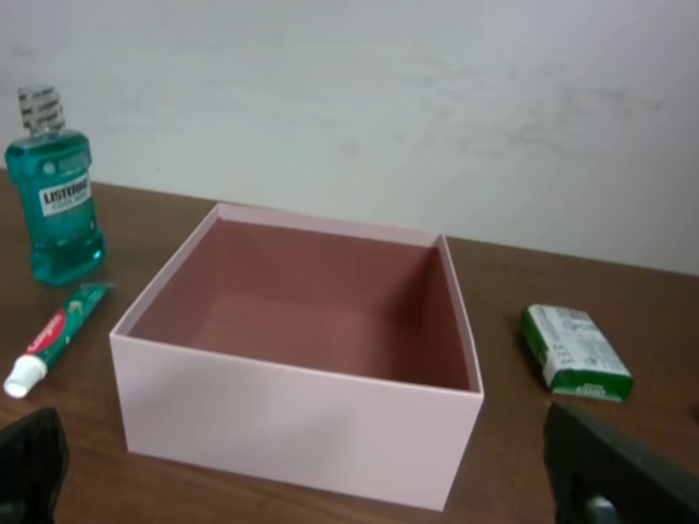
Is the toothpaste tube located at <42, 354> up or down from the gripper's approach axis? For pointing at the toothpaste tube located at <42, 354>, the required vertical shift in the gripper frame is down.
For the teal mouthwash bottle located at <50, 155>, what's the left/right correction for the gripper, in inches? Around 8.2 inches to the left.
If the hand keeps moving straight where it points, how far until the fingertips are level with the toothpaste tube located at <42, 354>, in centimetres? 20.6 centimetres forward.
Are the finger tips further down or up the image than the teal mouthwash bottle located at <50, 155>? The finger tips are further down in the image.
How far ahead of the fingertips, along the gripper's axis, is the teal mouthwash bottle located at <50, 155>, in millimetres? Around 328 millimetres to go.
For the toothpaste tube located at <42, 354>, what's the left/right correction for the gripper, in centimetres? 18.1 centimetres to the left to line up with the toothpaste tube located at <42, 354>.
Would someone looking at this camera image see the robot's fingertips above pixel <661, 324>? No.
